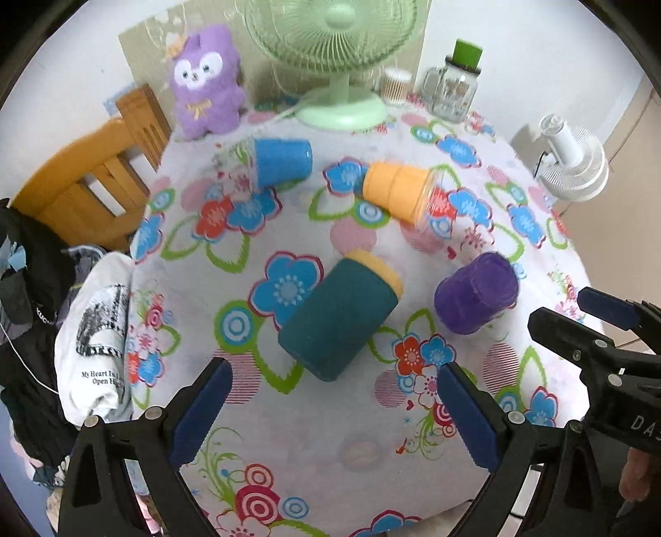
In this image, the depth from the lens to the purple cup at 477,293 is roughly 18.5 cm.
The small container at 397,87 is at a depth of 37.3 cm.
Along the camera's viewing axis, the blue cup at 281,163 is 27.6 cm out.
